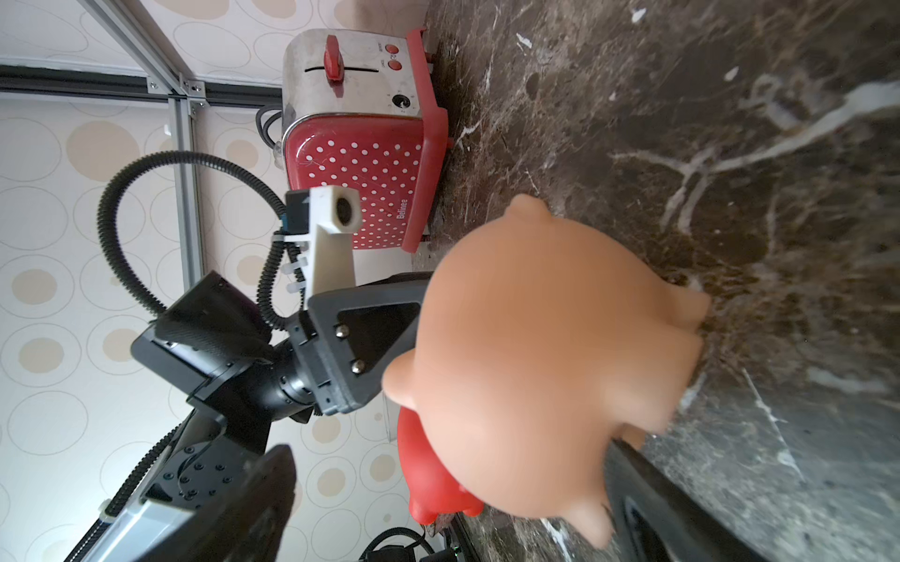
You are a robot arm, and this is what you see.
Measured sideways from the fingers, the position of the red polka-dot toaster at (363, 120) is 9 cm to the left.
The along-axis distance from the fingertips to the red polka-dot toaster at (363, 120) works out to 31 cm.
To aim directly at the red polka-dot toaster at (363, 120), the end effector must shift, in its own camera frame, up.
